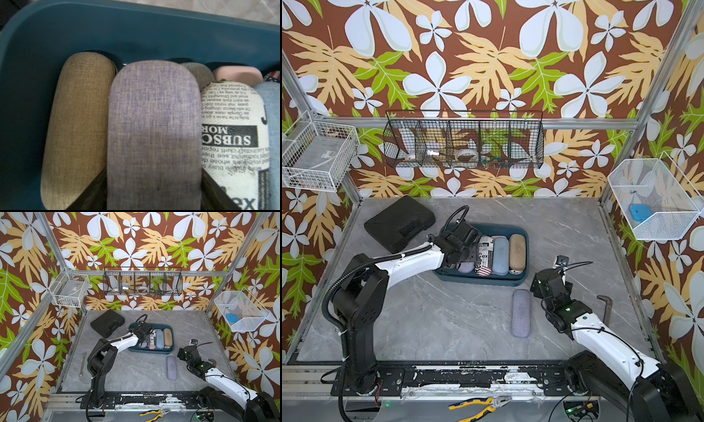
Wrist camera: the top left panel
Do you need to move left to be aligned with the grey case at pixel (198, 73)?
no
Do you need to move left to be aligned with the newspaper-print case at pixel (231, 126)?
no
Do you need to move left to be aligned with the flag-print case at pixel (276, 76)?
no
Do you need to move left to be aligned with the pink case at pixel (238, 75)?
no
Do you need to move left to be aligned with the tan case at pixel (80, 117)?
yes
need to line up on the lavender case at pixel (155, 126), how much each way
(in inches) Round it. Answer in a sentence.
Correction is 0in right and 2in up.
